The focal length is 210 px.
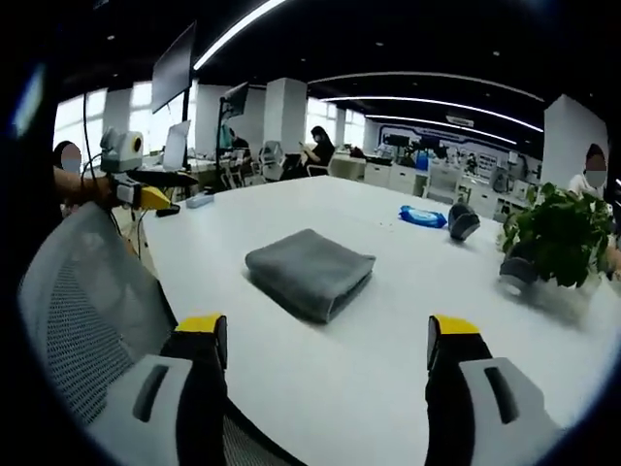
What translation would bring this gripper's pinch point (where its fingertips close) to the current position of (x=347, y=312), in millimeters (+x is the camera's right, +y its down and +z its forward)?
(29, 73, 160)

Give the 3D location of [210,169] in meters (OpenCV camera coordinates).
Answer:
(-1.269, -0.652, 2.040)

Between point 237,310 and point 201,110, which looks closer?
point 237,310

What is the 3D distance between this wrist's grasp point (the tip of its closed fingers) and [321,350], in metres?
0.137

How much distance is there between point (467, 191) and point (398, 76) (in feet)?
10.332

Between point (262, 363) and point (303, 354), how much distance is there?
5.1 cm

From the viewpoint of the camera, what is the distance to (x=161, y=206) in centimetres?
23.4

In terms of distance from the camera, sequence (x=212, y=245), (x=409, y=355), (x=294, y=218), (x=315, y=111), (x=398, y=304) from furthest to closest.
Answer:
(x=315, y=111)
(x=294, y=218)
(x=212, y=245)
(x=398, y=304)
(x=409, y=355)

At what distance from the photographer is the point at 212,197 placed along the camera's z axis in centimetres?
73.0

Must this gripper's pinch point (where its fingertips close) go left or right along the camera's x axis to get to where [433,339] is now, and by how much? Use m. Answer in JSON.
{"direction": "right", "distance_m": 0.048}

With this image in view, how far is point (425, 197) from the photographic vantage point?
251.9cm

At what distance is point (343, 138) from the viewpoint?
618.3cm

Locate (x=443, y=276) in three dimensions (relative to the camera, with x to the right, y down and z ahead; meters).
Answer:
(0.266, 0.108, 0.379)

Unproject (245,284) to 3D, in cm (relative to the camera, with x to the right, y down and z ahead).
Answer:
(-13.0, 10.0, 32.4)

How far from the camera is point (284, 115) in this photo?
4149 millimetres

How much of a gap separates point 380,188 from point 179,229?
102.3 cm

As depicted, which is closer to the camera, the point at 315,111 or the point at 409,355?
the point at 409,355

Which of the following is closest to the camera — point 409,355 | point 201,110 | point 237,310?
point 409,355

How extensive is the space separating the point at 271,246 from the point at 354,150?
391.9cm

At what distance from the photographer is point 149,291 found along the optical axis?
0.829 feet

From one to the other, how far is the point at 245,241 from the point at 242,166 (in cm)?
243.9

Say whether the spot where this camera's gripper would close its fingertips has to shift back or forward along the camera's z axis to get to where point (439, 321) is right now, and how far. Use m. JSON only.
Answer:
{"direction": "back", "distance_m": 0.037}

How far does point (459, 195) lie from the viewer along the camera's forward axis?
2262 mm

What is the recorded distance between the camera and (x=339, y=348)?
228 mm

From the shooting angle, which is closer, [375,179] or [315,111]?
[375,179]

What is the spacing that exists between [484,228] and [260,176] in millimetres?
3450

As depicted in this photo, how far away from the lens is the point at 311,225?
0.579 m
